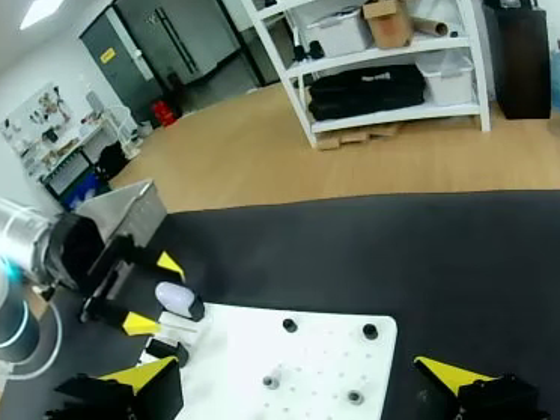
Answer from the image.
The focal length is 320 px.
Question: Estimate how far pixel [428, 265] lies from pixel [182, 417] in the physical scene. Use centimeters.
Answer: 29.6 centimeters

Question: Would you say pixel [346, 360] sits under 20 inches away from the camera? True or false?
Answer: true

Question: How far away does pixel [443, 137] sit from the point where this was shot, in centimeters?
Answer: 166.6 centimeters

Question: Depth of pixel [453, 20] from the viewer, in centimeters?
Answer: 154.4 centimeters

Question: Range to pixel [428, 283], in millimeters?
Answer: 272 millimeters

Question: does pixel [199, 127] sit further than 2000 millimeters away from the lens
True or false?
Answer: true

